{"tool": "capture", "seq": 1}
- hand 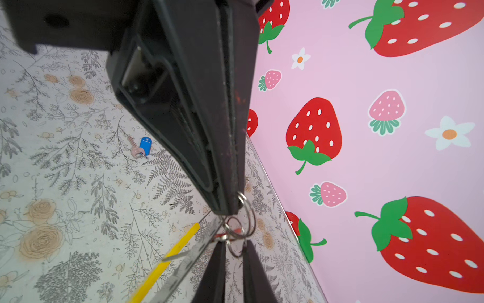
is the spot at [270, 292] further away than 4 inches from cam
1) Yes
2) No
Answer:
2) No
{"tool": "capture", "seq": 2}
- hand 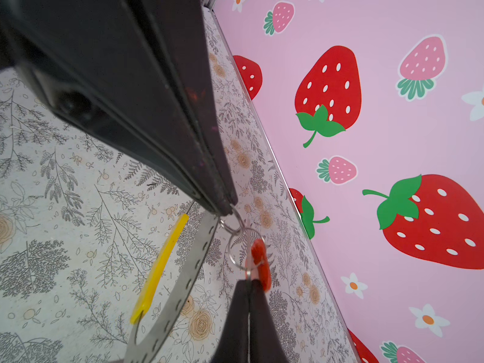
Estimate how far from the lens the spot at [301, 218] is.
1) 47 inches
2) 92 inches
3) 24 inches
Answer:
3) 24 inches
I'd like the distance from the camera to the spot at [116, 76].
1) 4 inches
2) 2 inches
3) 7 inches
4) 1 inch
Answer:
2) 2 inches
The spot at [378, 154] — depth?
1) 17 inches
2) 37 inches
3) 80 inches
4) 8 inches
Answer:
1) 17 inches
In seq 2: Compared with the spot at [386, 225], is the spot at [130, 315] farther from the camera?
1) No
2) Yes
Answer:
1) No
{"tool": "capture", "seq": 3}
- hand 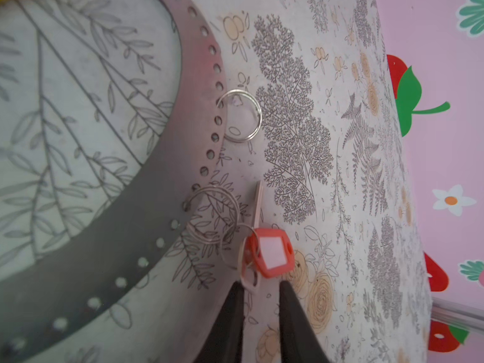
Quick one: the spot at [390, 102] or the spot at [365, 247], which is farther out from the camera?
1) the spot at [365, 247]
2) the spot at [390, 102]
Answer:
2) the spot at [390, 102]
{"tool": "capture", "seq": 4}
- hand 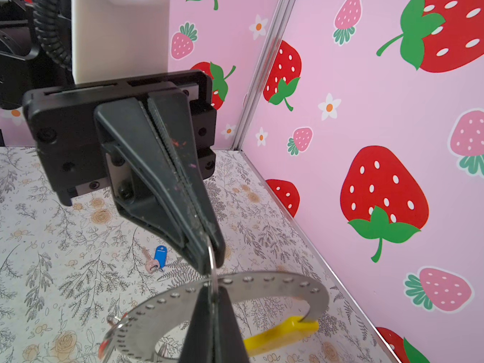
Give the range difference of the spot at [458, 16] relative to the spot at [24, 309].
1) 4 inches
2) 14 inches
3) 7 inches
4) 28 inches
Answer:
1) 4 inches
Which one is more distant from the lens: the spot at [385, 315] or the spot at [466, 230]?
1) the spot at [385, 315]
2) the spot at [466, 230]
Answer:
1) the spot at [385, 315]
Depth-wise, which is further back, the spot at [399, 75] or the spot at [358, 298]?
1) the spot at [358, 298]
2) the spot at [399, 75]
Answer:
1) the spot at [358, 298]
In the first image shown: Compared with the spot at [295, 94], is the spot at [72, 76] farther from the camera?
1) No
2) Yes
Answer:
1) No
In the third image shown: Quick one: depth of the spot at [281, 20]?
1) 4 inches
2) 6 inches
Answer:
2) 6 inches
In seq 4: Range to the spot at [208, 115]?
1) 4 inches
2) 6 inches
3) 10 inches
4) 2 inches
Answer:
2) 6 inches
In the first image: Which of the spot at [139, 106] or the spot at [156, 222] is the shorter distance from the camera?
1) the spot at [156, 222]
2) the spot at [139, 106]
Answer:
2) the spot at [139, 106]
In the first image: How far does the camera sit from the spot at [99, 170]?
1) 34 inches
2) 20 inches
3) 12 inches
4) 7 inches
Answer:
3) 12 inches
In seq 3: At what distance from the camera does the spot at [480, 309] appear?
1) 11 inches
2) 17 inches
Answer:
2) 17 inches
